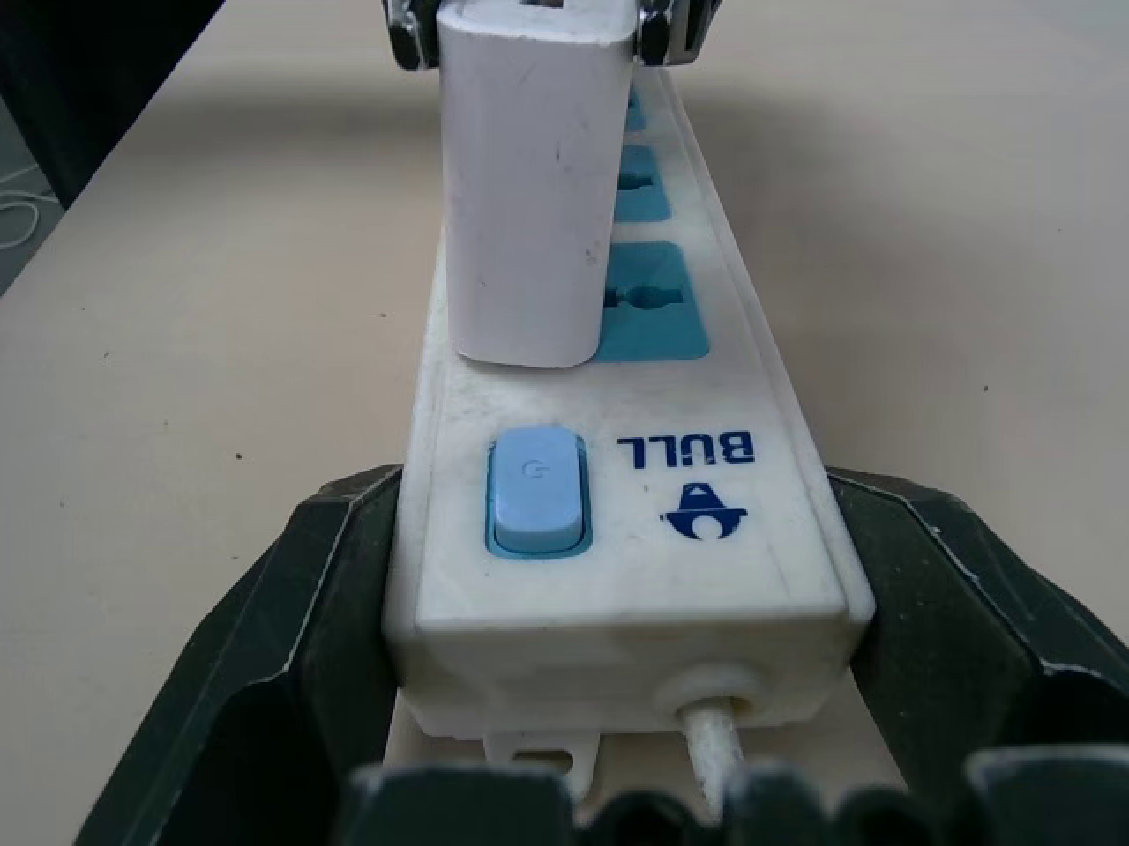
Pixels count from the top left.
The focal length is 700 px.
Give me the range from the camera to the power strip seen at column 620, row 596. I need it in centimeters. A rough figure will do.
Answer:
Its depth is about 8 cm.
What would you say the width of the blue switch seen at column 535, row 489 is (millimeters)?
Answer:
12 mm wide.
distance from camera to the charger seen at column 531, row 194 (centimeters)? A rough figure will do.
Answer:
Somewhere near 9 cm.
